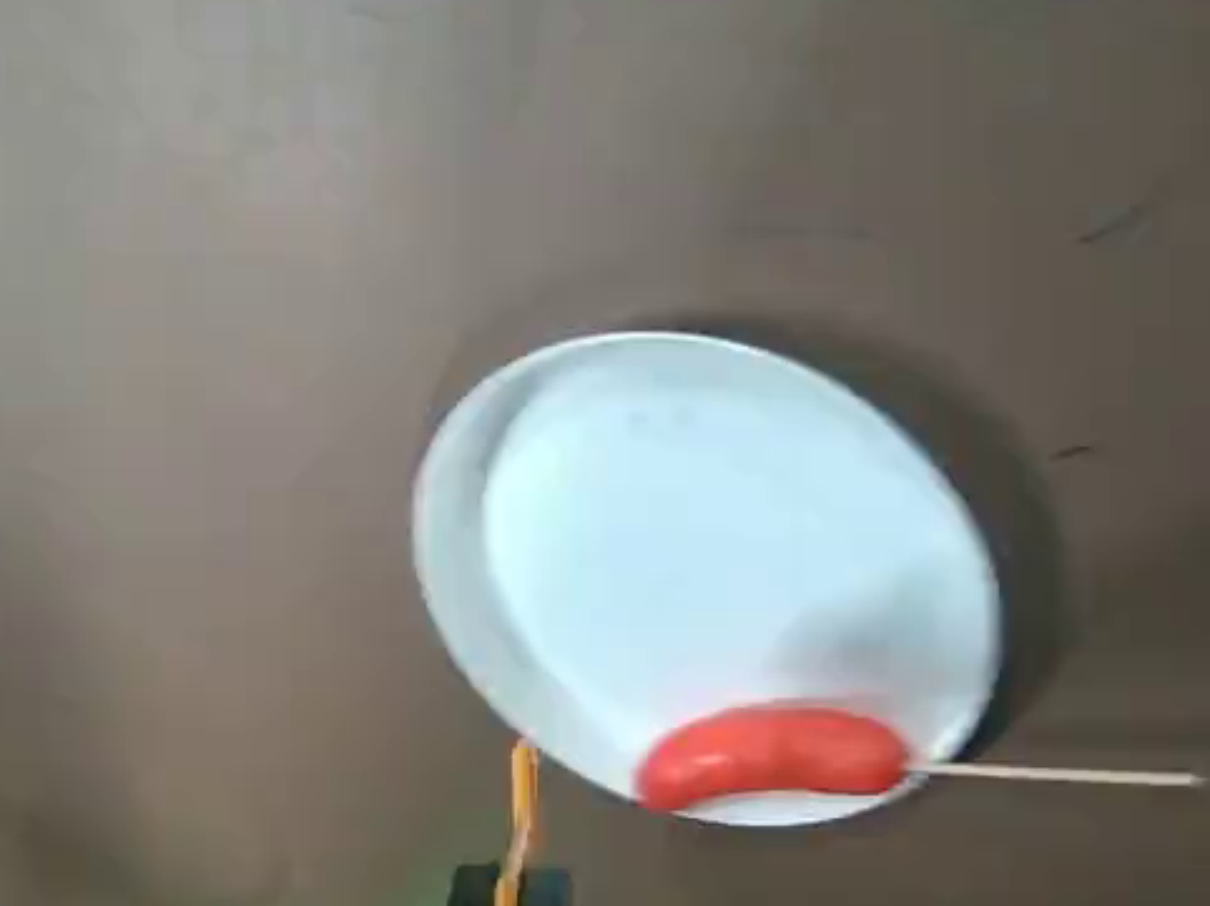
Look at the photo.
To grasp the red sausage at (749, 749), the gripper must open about 2.6 cm.
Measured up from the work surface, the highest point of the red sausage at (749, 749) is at 2.8 cm.
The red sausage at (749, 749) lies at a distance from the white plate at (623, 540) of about 7.9 cm.
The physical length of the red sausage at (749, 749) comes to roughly 8.8 cm.
